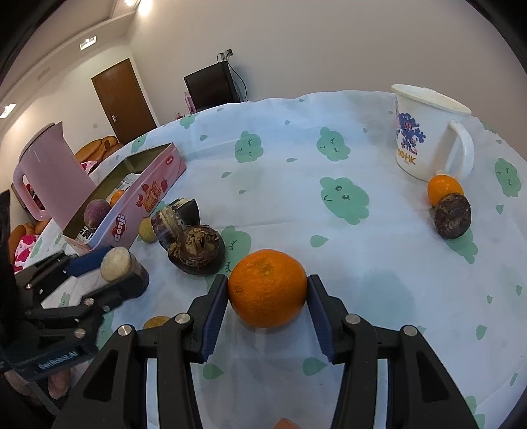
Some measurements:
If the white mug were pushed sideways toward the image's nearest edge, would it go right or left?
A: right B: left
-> A: right
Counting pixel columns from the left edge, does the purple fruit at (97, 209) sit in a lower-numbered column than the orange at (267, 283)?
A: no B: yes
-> B: yes
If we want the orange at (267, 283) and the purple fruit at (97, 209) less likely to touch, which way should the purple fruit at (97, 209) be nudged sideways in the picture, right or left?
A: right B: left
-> B: left
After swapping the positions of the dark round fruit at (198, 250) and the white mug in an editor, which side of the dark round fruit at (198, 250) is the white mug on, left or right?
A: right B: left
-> B: left
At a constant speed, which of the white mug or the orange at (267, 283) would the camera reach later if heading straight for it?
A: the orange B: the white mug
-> B: the white mug
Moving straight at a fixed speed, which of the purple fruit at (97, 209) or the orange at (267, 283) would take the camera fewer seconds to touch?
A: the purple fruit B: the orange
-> B: the orange
